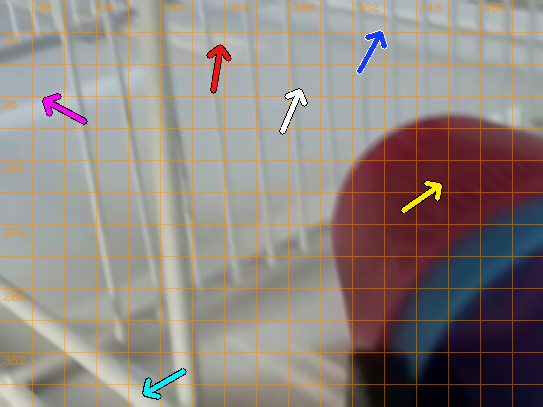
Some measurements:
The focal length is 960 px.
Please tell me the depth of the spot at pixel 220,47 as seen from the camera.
52.3 centimetres

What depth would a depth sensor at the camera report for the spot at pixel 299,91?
45.3 centimetres

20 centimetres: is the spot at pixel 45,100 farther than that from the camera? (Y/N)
Y

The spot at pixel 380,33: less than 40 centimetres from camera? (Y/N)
N

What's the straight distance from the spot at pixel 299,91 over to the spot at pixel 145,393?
24.3 centimetres

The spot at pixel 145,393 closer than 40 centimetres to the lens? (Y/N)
Y

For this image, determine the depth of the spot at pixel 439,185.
19.2 centimetres

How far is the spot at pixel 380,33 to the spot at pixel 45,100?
17.7 centimetres

